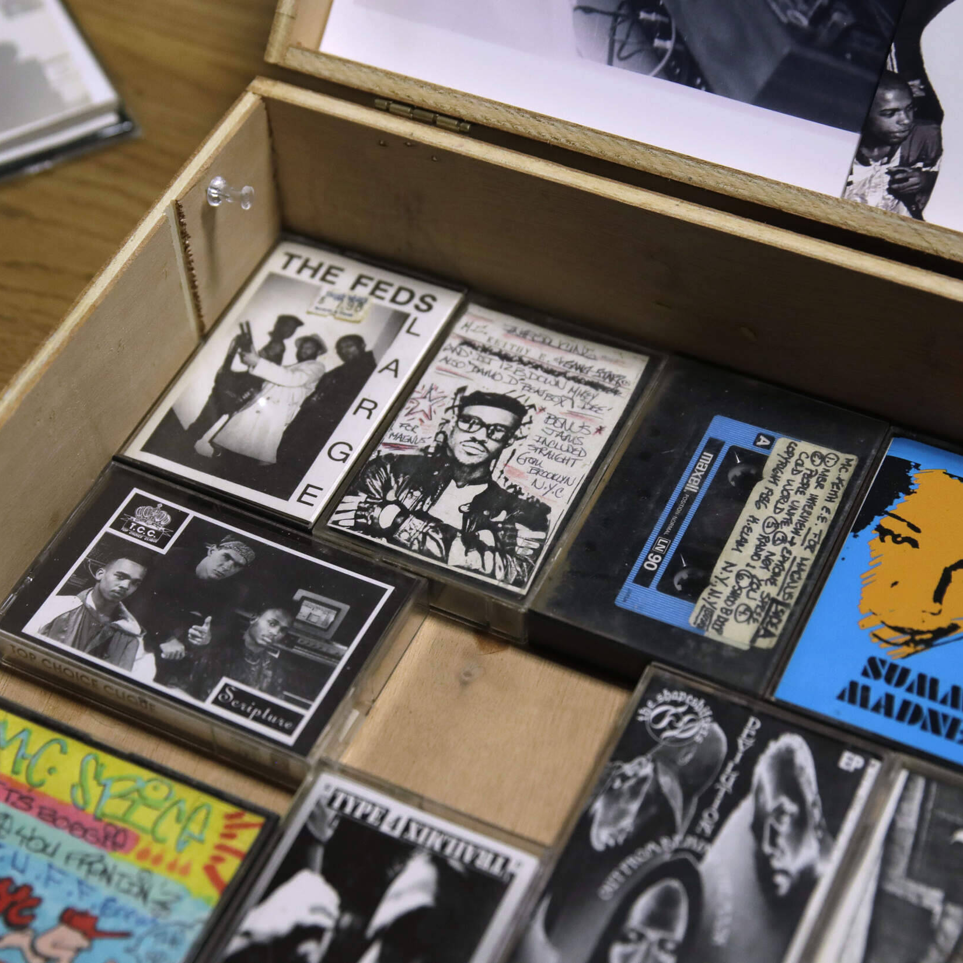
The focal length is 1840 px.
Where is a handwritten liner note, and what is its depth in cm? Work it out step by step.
Location: (774, 545)
Edges: (723, 642), (823, 448)
Apparent size = √((823 − 723)² + (642 − 448)²) = 218 px
Real size ≈ 5.9 cm
Depth = focal length × real size / apparent size = 1840 × 5.9 / 218 = 49.8 cm
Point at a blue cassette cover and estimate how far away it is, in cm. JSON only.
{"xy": [948, 608], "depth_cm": 49.0}
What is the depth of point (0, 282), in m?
0.589
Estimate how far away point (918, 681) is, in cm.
47.7
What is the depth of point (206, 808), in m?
0.465
